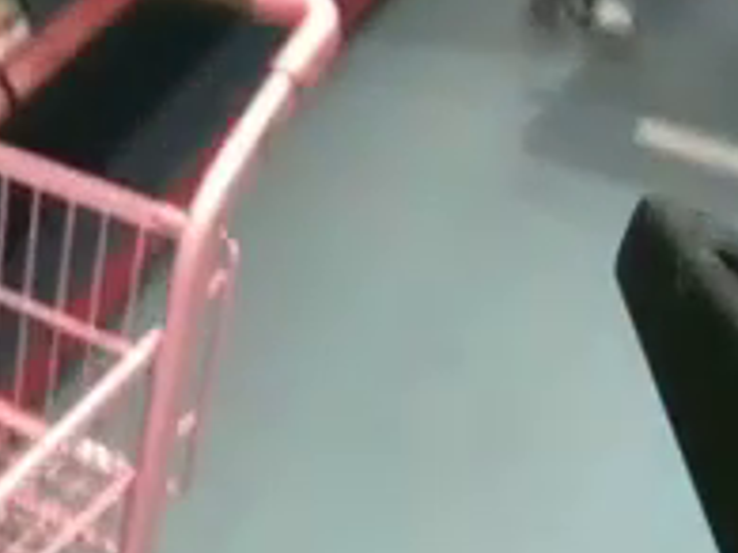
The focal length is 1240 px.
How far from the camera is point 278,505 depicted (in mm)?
1585

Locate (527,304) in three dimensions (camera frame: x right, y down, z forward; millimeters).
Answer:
(217, 44, 1926)

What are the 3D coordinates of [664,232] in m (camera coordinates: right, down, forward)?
(0.028, -0.004, 0.134)

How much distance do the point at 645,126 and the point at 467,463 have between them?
0.800 metres

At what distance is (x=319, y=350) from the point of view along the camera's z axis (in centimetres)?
178.3

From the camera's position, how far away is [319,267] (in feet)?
6.221

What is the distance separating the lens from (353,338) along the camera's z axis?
1813mm

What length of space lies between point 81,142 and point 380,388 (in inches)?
23.75

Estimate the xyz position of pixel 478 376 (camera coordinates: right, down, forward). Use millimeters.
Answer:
(139, 142, 1811)

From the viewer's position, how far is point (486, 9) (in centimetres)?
245.7

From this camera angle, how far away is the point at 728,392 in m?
0.119

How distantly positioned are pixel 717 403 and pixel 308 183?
1.909 m

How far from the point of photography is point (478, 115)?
2.221m

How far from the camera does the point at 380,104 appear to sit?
7.214ft

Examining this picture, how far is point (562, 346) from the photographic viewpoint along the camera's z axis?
74.21 inches
